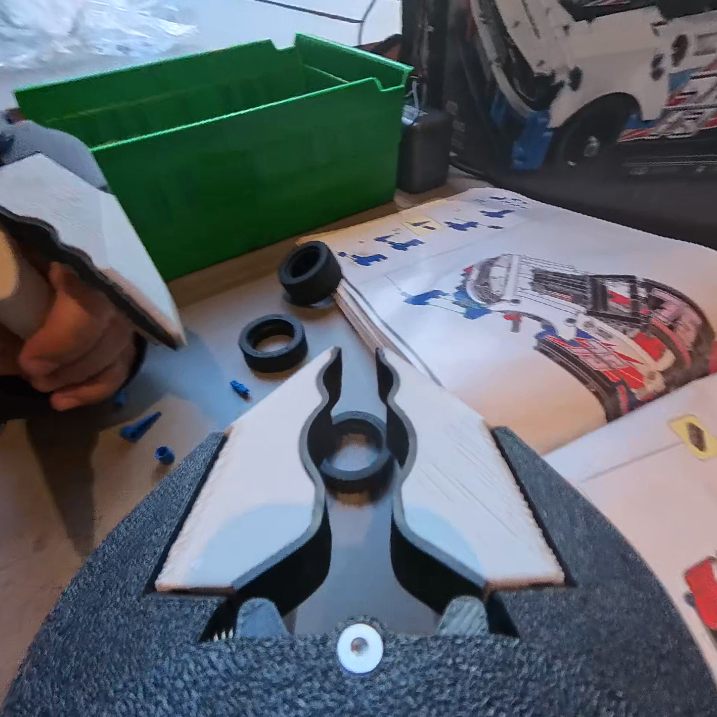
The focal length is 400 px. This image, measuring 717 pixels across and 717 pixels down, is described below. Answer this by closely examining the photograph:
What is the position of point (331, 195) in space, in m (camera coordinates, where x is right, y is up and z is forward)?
(-0.024, 0.139, 0.363)

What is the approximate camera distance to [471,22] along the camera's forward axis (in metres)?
0.37

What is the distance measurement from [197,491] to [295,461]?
0.02 metres

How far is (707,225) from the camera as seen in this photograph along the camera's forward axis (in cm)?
25.0

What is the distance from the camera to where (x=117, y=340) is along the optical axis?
201 millimetres

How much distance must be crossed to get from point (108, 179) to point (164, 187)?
3.3 centimetres

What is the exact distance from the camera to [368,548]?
174 mm

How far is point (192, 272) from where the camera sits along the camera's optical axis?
343mm

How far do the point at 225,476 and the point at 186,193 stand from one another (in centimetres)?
27.6

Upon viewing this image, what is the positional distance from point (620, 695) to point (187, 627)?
5.9 cm

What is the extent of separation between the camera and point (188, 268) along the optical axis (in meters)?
0.34

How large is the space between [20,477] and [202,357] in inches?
4.62

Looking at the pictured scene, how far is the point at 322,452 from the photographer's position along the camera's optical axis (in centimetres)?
20.8

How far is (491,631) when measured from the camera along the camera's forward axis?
5.8 centimetres

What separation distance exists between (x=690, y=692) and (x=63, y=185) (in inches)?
7.62

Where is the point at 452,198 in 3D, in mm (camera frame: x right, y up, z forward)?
(88, 149, 392)

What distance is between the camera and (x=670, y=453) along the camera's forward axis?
174 millimetres

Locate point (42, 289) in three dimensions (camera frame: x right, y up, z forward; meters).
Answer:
(-0.134, 0.028, 0.173)
